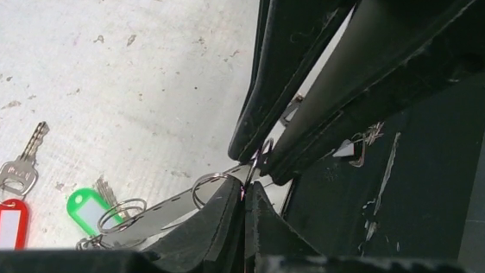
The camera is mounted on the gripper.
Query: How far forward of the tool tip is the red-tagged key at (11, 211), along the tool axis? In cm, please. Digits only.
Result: 3.9
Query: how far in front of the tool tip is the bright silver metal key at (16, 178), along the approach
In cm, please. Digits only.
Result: 6.0
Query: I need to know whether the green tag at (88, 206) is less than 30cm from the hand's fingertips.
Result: Yep
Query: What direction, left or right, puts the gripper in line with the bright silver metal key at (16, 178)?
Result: left
